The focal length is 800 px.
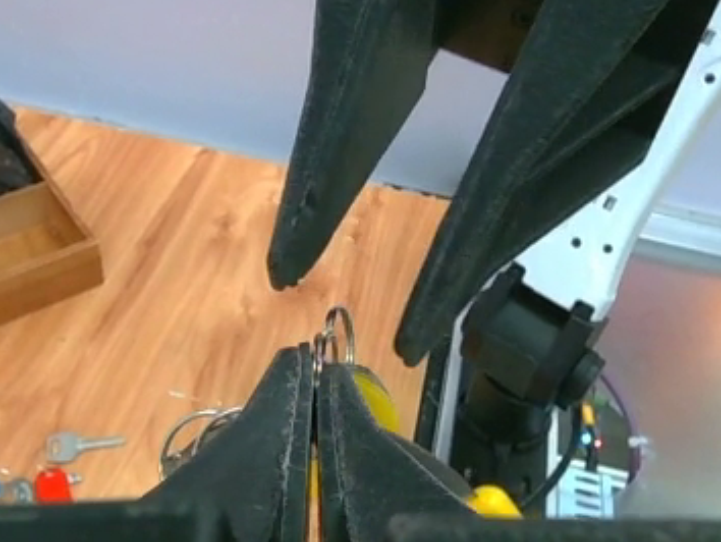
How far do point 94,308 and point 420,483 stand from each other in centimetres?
59.1

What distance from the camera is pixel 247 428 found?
0.339ft

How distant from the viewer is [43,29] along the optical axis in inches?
31.87

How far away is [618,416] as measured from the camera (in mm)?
620

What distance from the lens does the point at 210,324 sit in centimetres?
63.9

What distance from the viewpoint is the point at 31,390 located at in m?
0.573

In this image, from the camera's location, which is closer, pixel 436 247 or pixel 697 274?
pixel 436 247

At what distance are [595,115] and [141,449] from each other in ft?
1.544

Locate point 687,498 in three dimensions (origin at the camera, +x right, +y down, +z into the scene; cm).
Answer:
(23.6, 16.5, 58.5)

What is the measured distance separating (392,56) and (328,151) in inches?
0.98

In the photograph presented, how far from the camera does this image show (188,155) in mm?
787

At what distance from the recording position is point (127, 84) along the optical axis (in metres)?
0.840

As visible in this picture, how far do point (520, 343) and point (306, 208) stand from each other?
36.6 cm

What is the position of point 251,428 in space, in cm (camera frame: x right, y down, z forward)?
(-1.4, 2.1, 10.3)

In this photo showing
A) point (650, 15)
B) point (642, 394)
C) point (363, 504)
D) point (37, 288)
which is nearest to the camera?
point (363, 504)

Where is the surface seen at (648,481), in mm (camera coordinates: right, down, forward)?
(210, 154, 591)

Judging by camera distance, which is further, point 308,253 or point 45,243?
point 45,243

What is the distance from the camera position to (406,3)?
0.154 m

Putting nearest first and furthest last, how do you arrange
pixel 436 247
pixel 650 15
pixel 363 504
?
pixel 363 504
pixel 650 15
pixel 436 247

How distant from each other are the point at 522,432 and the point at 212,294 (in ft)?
0.895

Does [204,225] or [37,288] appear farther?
[204,225]

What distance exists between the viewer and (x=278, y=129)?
84.4 cm
